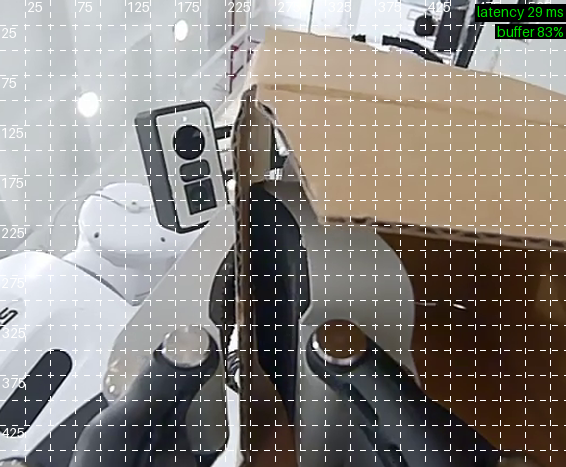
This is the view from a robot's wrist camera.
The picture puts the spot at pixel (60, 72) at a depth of 3.95 metres.
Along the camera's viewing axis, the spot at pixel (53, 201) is 4.11 metres out.
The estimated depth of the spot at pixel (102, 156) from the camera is 4.59 metres.
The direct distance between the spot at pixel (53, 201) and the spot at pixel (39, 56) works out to 1.10 metres.
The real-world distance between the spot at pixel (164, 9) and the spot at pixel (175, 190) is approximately 5.35 metres.
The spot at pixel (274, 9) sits 7.23 metres from the camera.
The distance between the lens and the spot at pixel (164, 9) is 5.02 metres.
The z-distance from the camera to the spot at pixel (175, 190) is 0.27 metres.
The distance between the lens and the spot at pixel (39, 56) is 3.72 metres.
